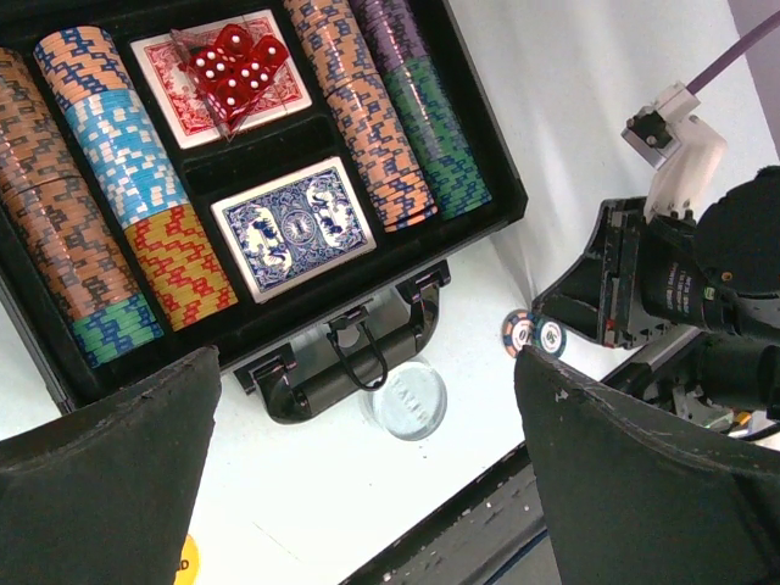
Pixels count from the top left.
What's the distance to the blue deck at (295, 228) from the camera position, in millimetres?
I'd estimate 329 millimetres.

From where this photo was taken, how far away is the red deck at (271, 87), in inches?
Maybe 13.0 inches.

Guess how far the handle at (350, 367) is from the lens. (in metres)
I'd estimate 0.344 metres.

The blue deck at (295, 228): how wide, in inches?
I'd estimate 3.5 inches.

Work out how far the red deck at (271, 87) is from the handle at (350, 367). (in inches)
7.3 inches or so.

